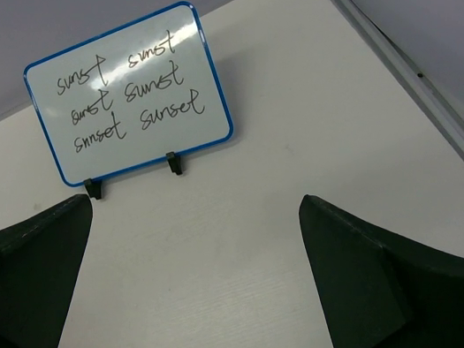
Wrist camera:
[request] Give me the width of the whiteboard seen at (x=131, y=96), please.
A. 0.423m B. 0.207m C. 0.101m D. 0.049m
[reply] B. 0.207m
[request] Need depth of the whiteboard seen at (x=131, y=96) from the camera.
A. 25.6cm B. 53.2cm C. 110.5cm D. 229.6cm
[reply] B. 53.2cm
